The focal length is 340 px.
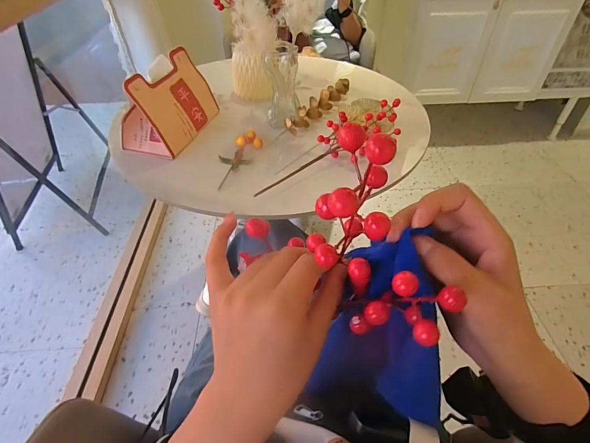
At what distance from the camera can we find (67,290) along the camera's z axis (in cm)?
129.0

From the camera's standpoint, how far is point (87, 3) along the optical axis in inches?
56.69

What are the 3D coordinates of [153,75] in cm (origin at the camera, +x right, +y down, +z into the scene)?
(-25.8, -26.8, 62.4)

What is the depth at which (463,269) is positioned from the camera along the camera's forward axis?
0.199 meters

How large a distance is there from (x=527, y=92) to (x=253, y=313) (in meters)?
2.054

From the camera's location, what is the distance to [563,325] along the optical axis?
113.6 centimetres

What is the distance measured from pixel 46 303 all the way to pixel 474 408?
1.452 m

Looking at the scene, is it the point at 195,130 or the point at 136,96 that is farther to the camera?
the point at 195,130

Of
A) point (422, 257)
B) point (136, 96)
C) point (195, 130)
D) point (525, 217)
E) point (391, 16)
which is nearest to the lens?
point (422, 257)

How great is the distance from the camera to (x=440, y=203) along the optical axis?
209 millimetres

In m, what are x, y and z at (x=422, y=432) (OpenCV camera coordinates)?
(0.082, 0.135, 0.215)

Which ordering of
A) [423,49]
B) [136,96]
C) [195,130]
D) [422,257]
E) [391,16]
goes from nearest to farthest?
1. [422,257]
2. [136,96]
3. [195,130]
4. [423,49]
5. [391,16]

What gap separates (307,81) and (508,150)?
61.40 inches

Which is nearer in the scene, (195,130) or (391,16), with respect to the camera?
(195,130)

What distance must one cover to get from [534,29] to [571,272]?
1.096 metres

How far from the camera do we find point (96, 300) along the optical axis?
4.150 ft

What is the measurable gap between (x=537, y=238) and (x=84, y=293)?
1.807 meters

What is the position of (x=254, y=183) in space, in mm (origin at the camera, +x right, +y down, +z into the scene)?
(-69, -66, 585)

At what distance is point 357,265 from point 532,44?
6.349 ft

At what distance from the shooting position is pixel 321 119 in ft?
2.427

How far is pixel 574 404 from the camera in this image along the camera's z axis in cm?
22.6

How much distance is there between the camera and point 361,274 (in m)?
0.217
